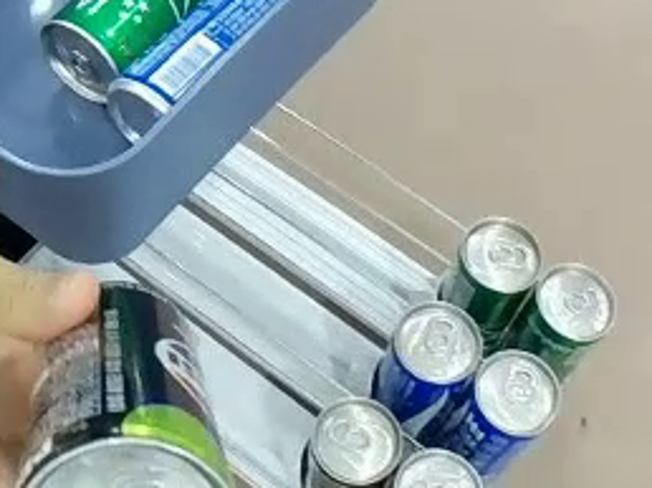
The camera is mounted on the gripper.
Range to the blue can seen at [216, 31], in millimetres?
418 millimetres
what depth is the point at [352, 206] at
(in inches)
28.5 inches
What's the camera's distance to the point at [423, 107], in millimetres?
782 millimetres
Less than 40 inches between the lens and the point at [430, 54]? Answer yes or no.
yes
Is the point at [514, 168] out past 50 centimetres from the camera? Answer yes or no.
yes
